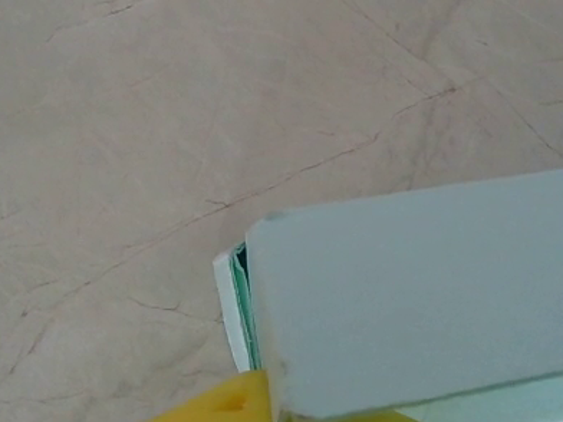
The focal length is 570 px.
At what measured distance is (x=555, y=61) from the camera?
0.221 m

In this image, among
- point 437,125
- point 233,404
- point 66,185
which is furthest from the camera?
point 437,125

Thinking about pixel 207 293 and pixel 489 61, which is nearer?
pixel 207 293

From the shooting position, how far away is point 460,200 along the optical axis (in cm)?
9.8

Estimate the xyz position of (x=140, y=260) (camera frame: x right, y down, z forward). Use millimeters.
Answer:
(-48, 17, 192)

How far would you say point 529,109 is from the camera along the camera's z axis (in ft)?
0.714

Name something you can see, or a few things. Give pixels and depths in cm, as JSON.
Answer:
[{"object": "paper box", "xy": [496, 293], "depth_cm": 8.7}]

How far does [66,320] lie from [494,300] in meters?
0.146

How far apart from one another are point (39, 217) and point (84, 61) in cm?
5.7

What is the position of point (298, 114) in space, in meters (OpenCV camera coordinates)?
(0.006, -0.035, 0.205)

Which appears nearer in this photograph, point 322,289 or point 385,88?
point 322,289

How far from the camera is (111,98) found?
0.642 ft

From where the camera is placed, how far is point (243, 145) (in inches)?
7.90

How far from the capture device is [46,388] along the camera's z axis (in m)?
0.184

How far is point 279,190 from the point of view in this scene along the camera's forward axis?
201 mm

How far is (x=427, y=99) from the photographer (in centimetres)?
21.2

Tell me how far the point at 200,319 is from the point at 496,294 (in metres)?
0.124
